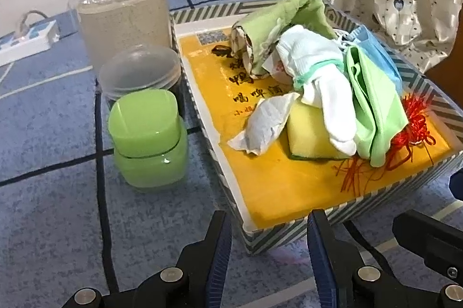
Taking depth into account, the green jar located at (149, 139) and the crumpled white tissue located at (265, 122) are 3.5 in apart.
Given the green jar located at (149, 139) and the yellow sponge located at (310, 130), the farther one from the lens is the yellow sponge.
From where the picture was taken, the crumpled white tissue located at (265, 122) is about 8.7 in away.
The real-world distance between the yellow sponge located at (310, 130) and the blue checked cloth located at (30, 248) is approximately 9.3 in.
